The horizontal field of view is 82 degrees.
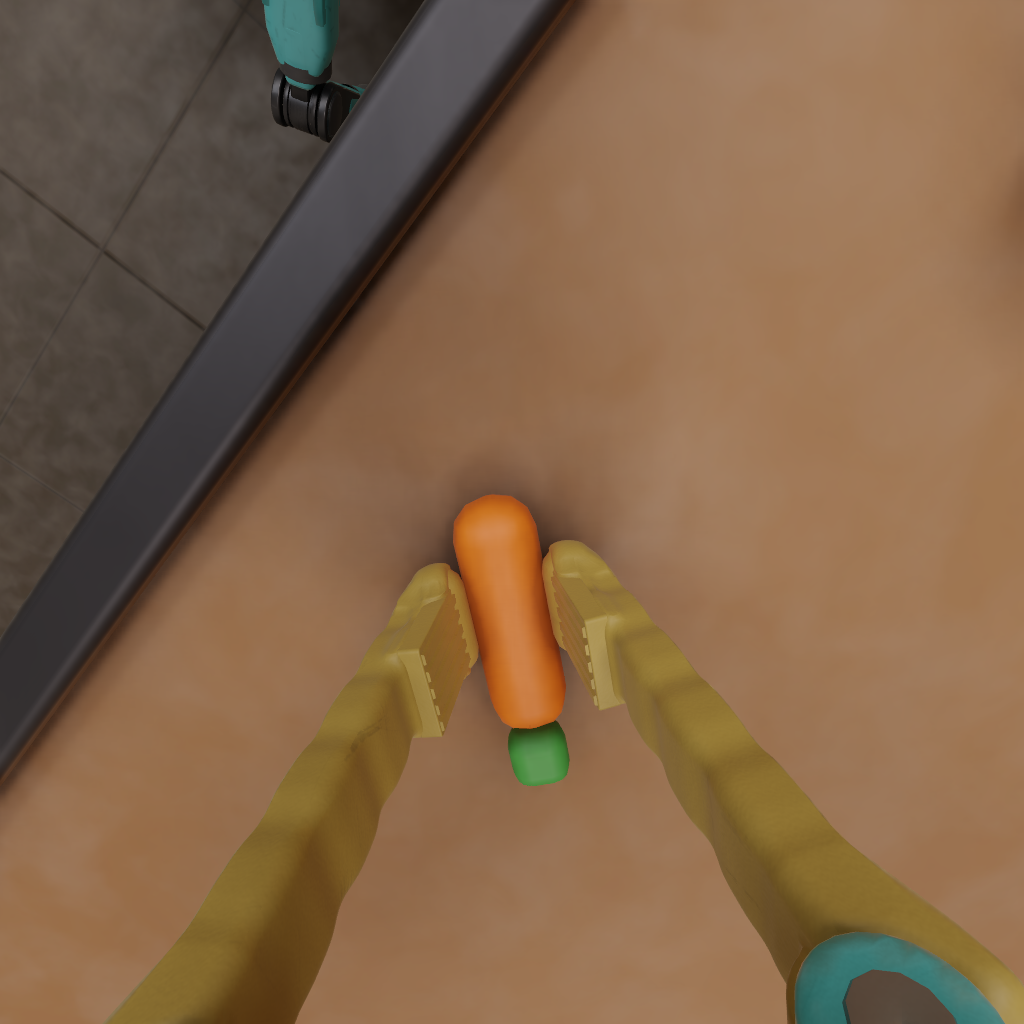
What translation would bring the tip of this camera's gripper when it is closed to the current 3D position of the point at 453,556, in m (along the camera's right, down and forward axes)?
(-0.017, -0.013, 0.009)

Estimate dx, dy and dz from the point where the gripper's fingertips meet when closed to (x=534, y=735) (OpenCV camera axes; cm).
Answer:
(0.8, 4.0, 0.2)

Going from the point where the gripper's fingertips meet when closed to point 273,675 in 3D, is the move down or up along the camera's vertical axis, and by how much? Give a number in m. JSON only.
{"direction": "down", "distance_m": 0.028}

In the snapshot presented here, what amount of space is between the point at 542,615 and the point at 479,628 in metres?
0.018

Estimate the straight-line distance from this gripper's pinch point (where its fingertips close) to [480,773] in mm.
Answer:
77

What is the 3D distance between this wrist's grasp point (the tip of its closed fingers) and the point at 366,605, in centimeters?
4.8

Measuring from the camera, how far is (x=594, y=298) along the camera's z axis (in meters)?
0.160

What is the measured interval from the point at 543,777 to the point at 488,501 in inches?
3.38

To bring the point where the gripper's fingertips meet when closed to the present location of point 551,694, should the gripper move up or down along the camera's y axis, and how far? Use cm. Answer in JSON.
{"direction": "down", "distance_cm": 2.7}

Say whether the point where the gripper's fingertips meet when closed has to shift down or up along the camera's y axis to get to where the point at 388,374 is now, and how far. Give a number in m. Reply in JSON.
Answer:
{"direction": "up", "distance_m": 0.066}

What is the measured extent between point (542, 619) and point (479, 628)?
18mm

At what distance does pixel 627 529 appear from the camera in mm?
182

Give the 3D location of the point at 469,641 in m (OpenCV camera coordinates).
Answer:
(-0.012, 0.037, 0.169)

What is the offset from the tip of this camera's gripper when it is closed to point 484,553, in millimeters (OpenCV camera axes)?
(-7, -16, -18)

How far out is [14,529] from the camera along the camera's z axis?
1.044 meters

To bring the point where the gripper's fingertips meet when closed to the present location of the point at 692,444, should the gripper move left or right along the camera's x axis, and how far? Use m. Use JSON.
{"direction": "right", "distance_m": 0.054}

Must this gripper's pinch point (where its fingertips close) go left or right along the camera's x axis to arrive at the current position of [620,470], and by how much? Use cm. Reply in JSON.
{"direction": "right", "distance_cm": 3.3}

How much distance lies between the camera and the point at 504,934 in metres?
0.238

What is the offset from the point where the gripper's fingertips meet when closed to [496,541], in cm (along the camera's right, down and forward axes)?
(-0.3, -1.9, -1.9)

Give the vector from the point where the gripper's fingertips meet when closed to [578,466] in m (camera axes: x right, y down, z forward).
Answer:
(0.021, -0.040, 0.000)
